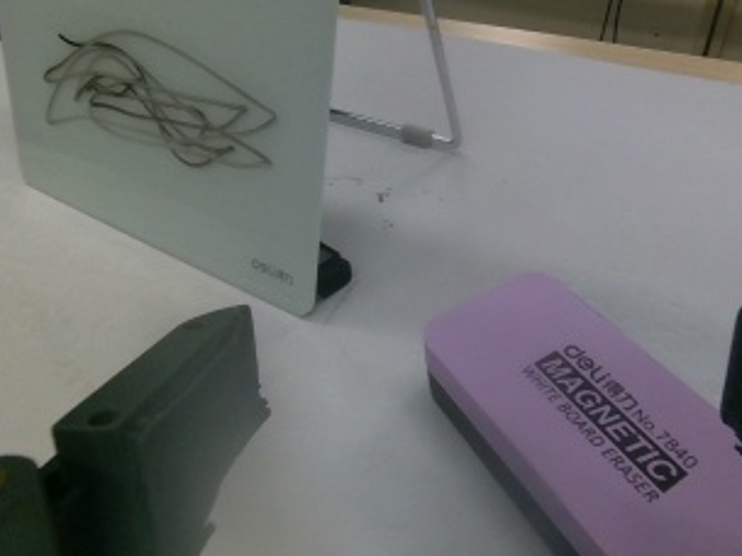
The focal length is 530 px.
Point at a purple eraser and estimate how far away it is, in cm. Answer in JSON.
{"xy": [608, 445], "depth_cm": 13.1}
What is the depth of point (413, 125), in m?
0.304
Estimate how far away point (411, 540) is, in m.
0.143
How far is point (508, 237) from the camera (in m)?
0.238
